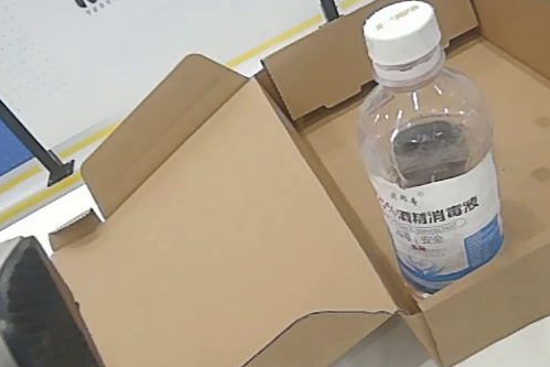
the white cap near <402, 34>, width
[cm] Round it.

Around 3 cm across.

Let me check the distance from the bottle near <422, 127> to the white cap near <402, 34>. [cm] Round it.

Approximately 4 cm.

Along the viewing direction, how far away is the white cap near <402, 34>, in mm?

That's 210 mm.

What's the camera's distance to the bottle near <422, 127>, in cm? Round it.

I'd say 23 cm.

